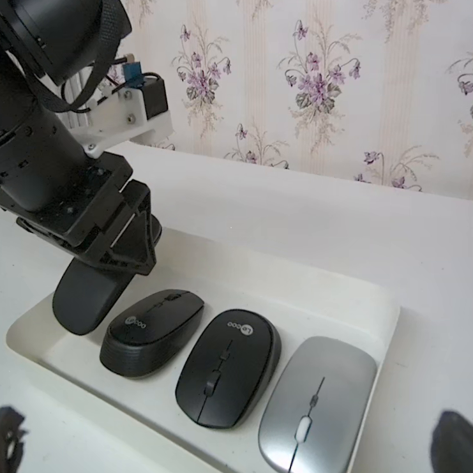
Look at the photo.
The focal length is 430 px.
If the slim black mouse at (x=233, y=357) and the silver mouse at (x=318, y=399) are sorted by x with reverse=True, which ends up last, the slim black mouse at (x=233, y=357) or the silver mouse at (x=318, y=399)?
the slim black mouse
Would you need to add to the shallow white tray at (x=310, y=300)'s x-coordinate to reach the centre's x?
no
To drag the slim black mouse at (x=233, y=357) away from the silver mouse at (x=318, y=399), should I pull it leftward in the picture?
yes
